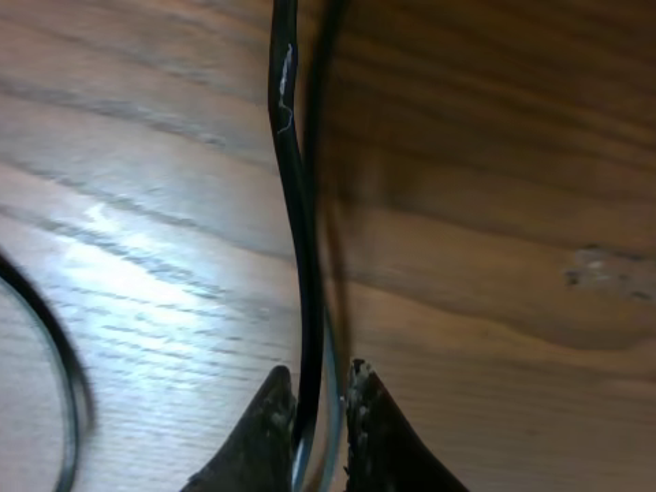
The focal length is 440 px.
What's the distance from my viewpoint to the point at (513, 222)?
1. 0.05 m
2. 0.08 m
3. 0.14 m
3
Estimate how far from the lens the point at (626, 293) is.
1. 0.16 m
2. 0.10 m
3. 0.24 m
1
Has the point at (77, 331) got more than 0.088 m of space between it and the camera?
1. No
2. Yes
2
how far past the point at (40, 207) is the point at (611, 287), depth-wise
1. 0.15 m
2. 0.07 m
3. 0.04 m
3
